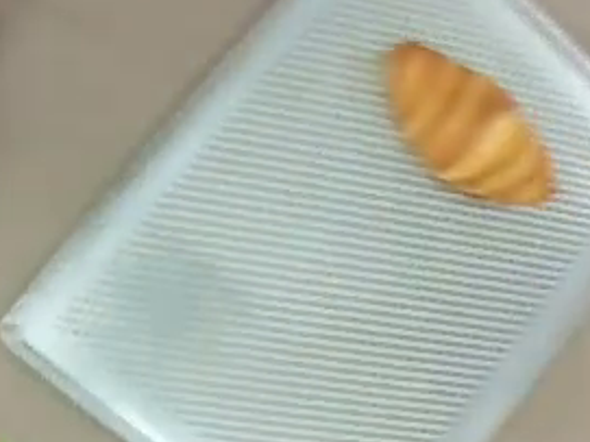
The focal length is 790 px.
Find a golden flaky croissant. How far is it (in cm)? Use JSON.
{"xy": [469, 131], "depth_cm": 48.6}
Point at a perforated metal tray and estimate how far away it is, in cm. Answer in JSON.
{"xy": [305, 323], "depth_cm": 52.2}
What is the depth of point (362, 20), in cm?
52.2
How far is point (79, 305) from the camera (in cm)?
50.4
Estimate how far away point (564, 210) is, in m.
0.543
